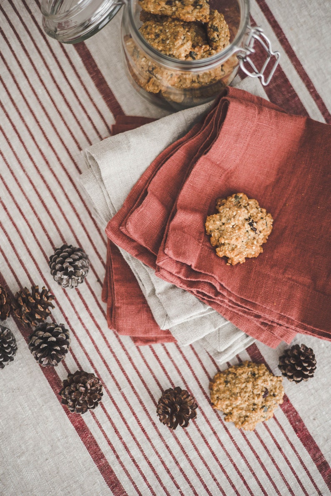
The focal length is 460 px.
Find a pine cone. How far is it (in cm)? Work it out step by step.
Location: (69, 265)
Edges: (67, 244), (71, 287)
Size in pixels = √((71 − 67)² + (287 − 244)²) = 43 px
Real size ≈ 3.9 cm
Depth = focal length × real size ÷ size in pixels = 460 × 3.9 ÷ 43 = 41.7 cm
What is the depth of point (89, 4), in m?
0.344
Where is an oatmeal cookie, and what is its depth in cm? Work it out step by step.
Location: (246, 394)
Edges: (210, 394), (283, 394)
Size in pixels = 283 − 210 = 73 px
Real size ≈ 6.6 cm
Depth = focal length × real size ÷ size in pixels = 460 × 6.6 ÷ 73 = 41.6 cm
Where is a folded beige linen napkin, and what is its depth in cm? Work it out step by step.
Location: (111, 197)
Edges: (120, 135), (216, 360)
Size in pixels = √((216 − 120)² + (360 − 135)²) = 245 px
Real size ≈ 20.7 cm
Depth = focal length × real size ÷ size in pixels = 460 × 20.7 ÷ 245 = 38.9 cm
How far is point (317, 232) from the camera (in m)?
0.376
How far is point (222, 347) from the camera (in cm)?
40.6
